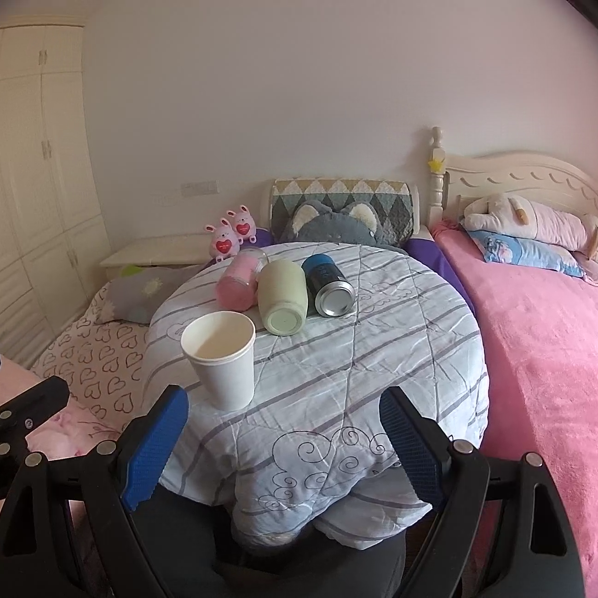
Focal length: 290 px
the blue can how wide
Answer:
Around 5.6 cm
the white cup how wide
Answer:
Around 5.9 cm
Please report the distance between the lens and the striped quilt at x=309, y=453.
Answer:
Around 26.1 cm
